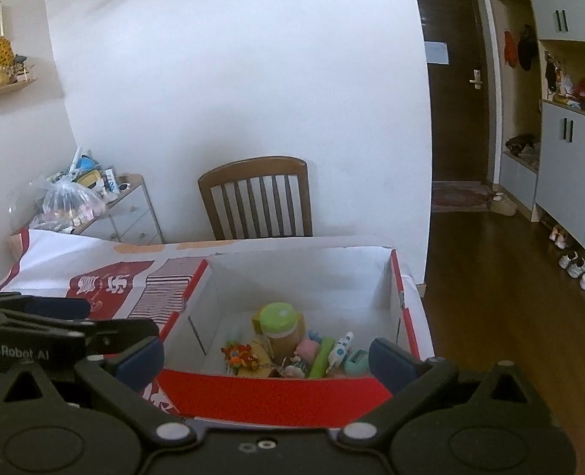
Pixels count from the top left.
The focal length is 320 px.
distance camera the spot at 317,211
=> approx. 4.5 feet
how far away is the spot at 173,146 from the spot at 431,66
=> approx. 7.4 feet
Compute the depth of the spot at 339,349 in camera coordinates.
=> approx. 1.1 feet
